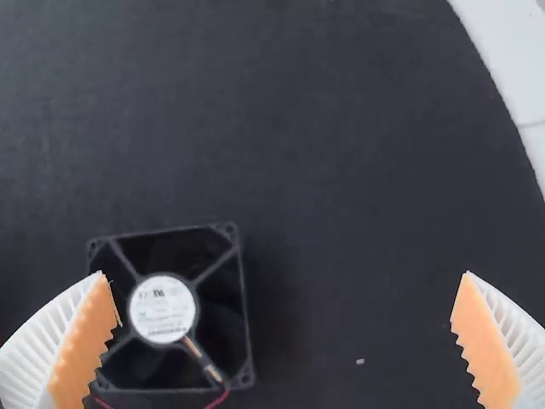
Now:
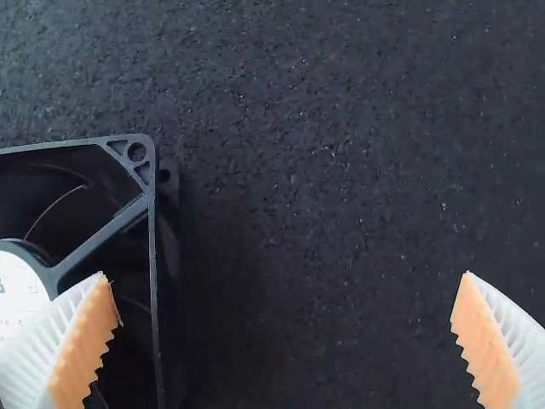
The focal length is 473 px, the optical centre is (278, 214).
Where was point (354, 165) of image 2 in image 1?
[330, 231]
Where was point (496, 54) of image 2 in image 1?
[410, 158]
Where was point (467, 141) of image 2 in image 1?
[390, 211]
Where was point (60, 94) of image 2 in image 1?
[170, 201]
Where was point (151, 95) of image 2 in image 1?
[224, 202]
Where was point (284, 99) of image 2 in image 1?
[293, 200]
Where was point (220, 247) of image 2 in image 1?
[267, 275]
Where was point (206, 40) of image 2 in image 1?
[250, 171]
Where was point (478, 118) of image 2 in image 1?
[397, 198]
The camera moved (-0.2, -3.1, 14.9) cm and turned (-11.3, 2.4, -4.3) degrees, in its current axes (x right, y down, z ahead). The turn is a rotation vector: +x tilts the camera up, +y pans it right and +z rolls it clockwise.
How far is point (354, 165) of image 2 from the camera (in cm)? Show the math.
Match in image 1: (330, 231)
Lens distortion: small
Without the rotation = (330, 231) rotated by (11.3, -2.4, 4.3) degrees = (313, 140)
Parallax in x = 313 - 354 = -41 px
Pixels from centre = 313 - 278 = 35 px
Depth = (focal length * move right - pixels from centre * move ahead) / parallax = (473 * (-0.2) - 35 * 14.9) / (-41) = (-94.6 - 521.5) / (-41) = -616.1 / (-41) = 15.0 cm
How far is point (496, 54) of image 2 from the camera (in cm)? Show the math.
Match in image 1: (410, 158)
Lens distortion: too large to triangulate
Estimated depth ≈ 15.5 cm
